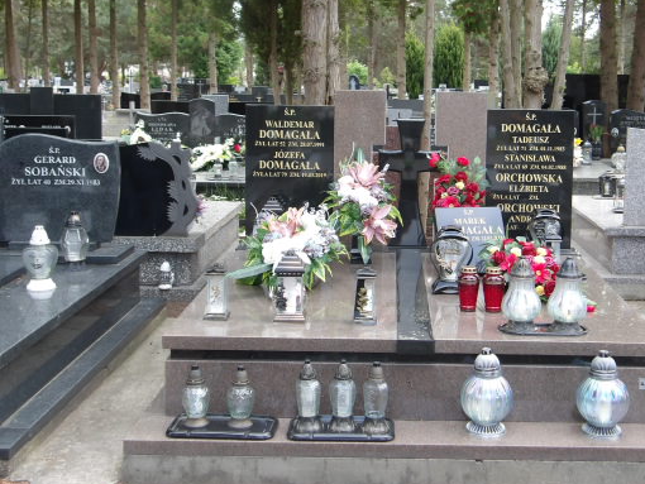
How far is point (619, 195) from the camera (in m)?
6.75
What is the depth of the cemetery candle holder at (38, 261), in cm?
473.2
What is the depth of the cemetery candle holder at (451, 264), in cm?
432.6
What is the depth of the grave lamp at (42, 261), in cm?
473.2
